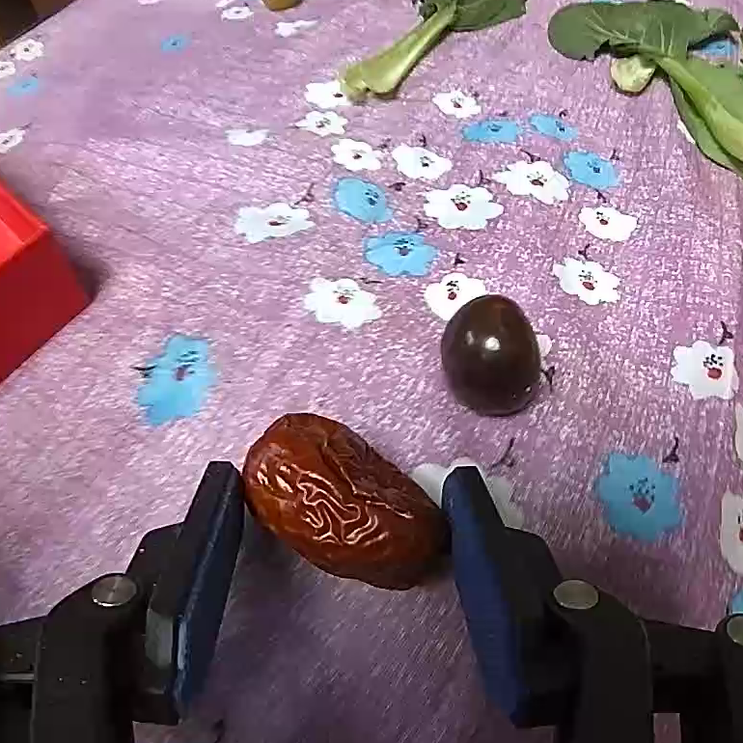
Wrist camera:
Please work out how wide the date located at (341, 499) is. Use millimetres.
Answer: 26 mm
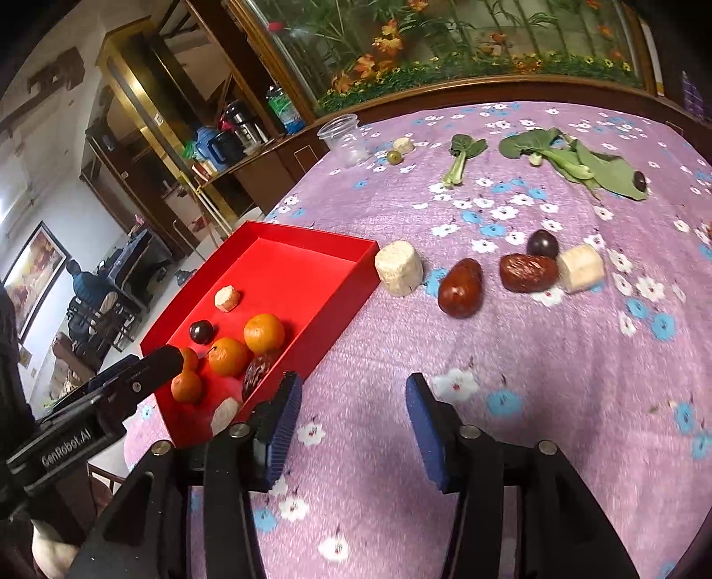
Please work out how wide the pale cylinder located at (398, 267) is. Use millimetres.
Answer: 35 mm
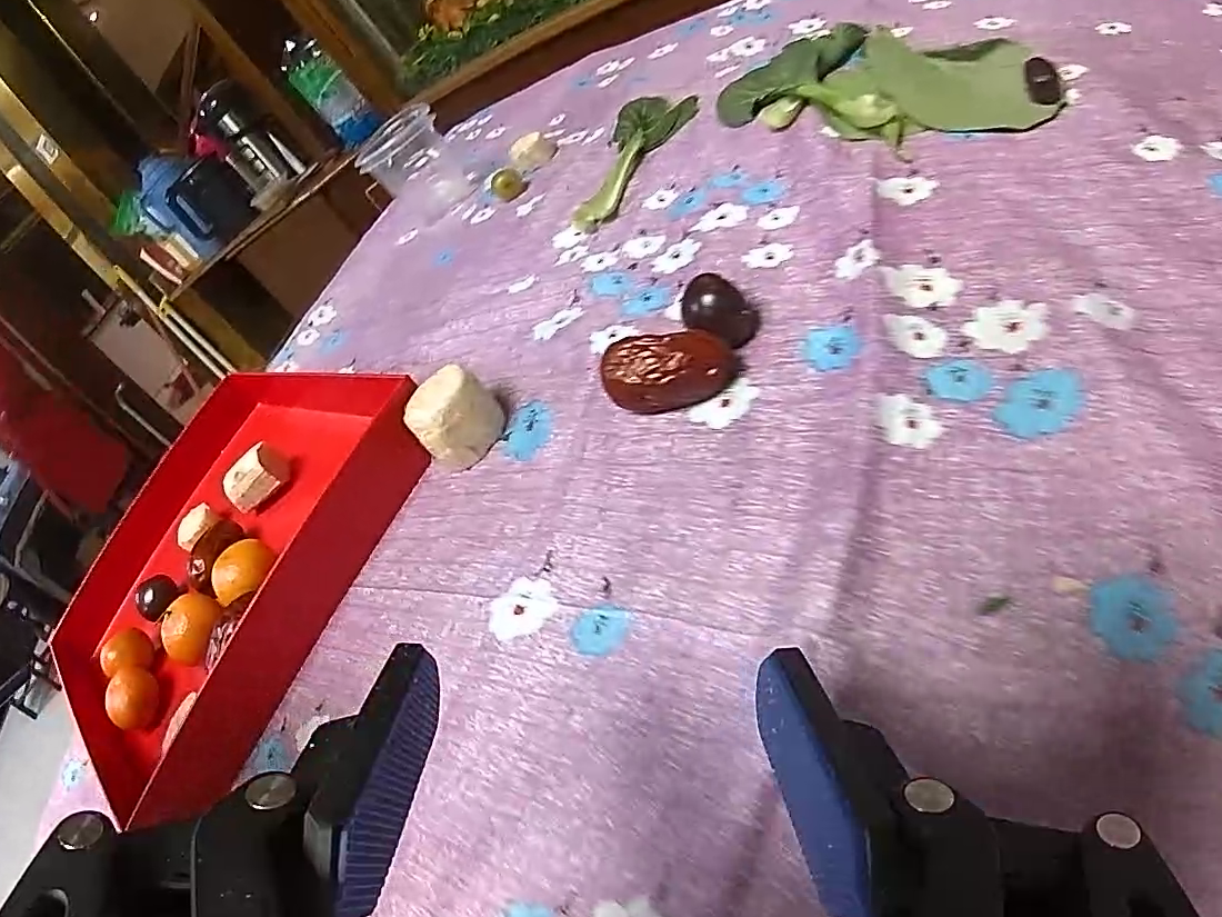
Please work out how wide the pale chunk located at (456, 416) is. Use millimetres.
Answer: 39 mm
